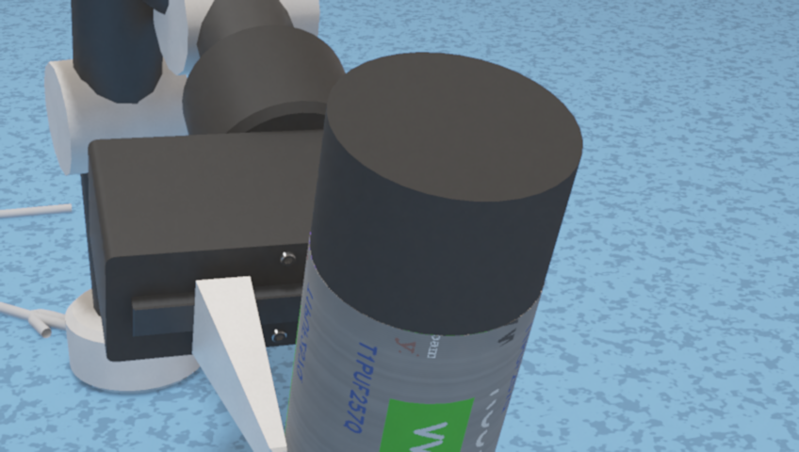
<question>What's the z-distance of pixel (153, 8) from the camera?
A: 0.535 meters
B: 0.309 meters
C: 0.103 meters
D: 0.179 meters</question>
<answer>A</answer>
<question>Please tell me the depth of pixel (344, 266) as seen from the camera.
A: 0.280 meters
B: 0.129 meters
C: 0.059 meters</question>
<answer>A</answer>
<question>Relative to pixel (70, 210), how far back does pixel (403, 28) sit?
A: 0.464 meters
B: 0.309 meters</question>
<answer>A</answer>
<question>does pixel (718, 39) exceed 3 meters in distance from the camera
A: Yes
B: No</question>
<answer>B</answer>
